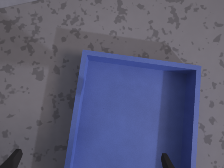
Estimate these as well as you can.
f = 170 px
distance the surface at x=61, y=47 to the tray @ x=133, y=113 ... 10.2 centimetres.
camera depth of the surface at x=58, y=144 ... 16.7 centimetres.
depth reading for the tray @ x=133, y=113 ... 17.2 centimetres.
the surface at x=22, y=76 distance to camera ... 17.4 centimetres.
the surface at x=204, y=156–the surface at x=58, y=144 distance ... 14.7 centimetres.
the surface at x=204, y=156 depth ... 17.3 centimetres.
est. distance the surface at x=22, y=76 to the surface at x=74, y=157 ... 9.7 centimetres.
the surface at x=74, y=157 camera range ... 16.4 centimetres.
